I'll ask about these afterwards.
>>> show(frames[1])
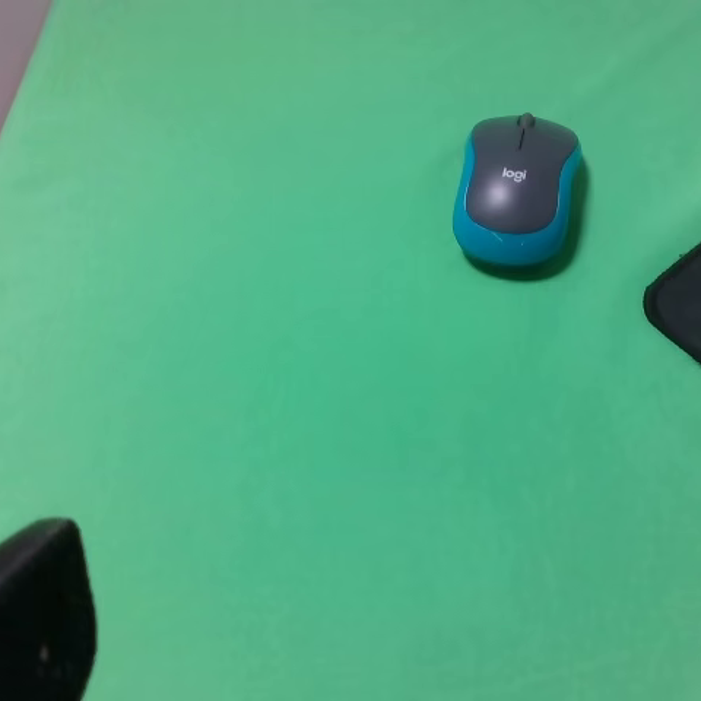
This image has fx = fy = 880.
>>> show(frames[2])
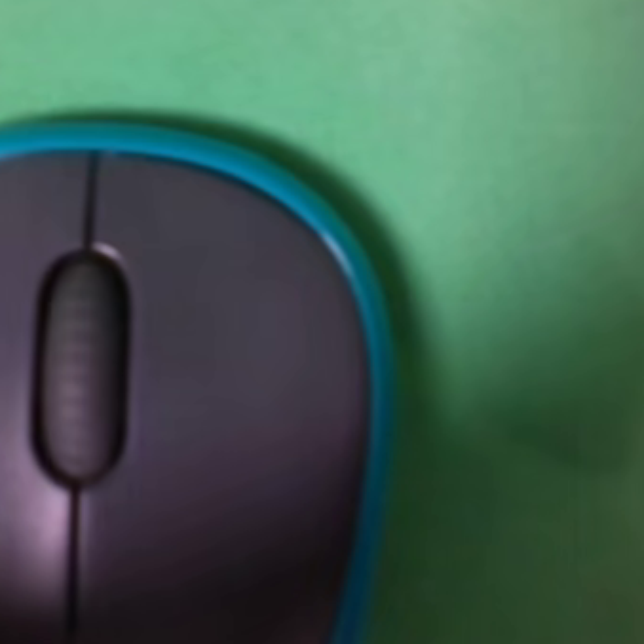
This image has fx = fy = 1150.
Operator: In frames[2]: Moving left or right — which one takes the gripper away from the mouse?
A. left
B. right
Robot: B. right
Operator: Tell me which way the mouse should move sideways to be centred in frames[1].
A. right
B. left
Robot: B. left
